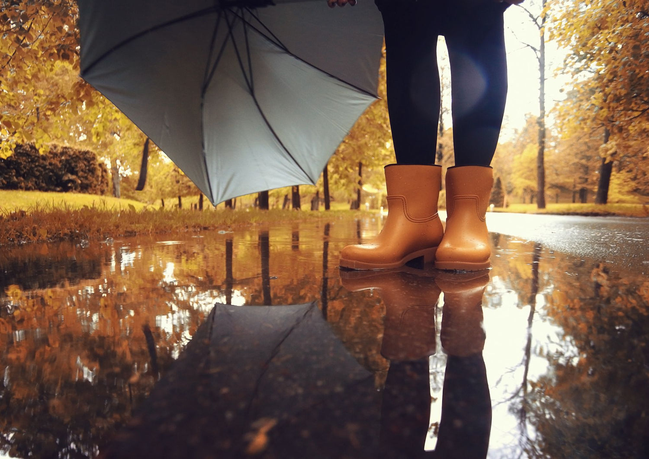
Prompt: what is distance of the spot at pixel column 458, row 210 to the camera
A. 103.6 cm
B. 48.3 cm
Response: A

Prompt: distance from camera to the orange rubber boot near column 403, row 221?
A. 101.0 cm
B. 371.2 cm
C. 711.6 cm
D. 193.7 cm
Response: A

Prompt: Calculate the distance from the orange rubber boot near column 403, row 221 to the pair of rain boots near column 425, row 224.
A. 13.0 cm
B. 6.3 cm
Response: B

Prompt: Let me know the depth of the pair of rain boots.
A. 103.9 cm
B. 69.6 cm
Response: A

